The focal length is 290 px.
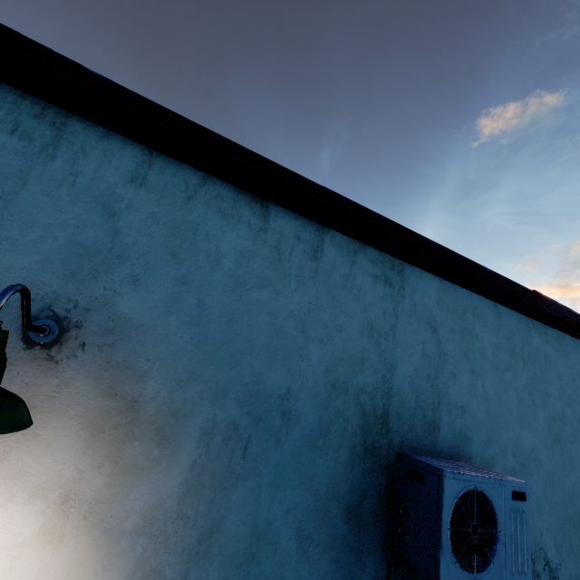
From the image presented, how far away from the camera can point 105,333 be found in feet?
4.95

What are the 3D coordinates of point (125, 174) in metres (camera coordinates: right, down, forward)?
(-0.97, -0.68, 1.71)

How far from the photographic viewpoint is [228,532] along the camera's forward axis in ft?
5.06

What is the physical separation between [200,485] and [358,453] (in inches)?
39.9

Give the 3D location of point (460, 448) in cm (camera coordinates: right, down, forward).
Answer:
(136, 125, 230)

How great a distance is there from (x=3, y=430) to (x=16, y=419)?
59 mm

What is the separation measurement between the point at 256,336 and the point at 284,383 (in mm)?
344

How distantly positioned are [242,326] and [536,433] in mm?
2953

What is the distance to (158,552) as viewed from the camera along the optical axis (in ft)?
4.61

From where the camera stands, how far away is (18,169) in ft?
4.94

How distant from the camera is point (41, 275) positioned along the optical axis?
145 centimetres

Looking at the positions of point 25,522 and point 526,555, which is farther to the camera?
point 526,555

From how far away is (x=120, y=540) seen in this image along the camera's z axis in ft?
4.45

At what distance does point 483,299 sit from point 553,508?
1.93m

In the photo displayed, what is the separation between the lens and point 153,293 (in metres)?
1.64

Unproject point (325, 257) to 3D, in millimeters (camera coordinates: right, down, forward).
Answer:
(267, -240, 2164)

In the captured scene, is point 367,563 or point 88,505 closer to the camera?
point 88,505

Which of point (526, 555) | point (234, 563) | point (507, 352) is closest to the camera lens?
point (234, 563)

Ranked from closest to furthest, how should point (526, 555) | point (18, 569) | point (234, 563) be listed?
point (18, 569) → point (234, 563) → point (526, 555)

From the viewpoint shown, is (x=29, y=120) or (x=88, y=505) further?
(x=29, y=120)

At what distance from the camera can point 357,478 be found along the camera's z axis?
190 centimetres

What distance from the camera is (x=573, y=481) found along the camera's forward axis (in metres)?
2.77

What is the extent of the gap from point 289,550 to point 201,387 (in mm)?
1050
